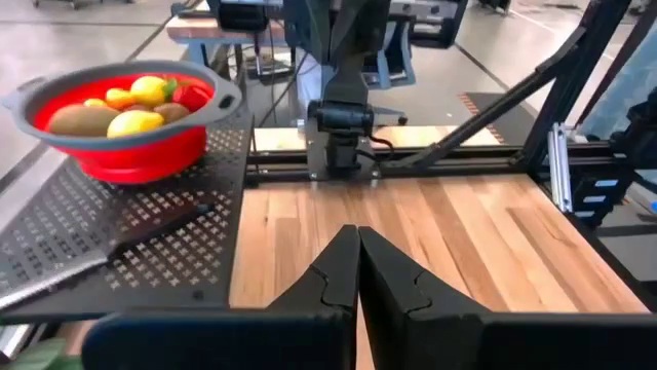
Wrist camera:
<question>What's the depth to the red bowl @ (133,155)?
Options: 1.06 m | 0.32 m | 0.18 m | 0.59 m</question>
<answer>0.32 m</answer>
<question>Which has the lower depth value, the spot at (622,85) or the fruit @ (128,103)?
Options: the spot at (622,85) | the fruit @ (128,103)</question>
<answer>the fruit @ (128,103)</answer>
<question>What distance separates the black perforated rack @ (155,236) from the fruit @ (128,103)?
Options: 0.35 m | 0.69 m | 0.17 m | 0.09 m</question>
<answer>0.17 m</answer>
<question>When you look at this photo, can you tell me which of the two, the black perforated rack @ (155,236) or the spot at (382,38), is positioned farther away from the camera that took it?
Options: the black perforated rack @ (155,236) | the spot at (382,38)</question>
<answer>the black perforated rack @ (155,236)</answer>
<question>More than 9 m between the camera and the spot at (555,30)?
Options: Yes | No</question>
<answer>No</answer>
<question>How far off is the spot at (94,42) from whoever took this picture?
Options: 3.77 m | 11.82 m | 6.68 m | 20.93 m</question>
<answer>3.77 m</answer>
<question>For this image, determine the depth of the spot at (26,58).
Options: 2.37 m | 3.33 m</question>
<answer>3.33 m</answer>
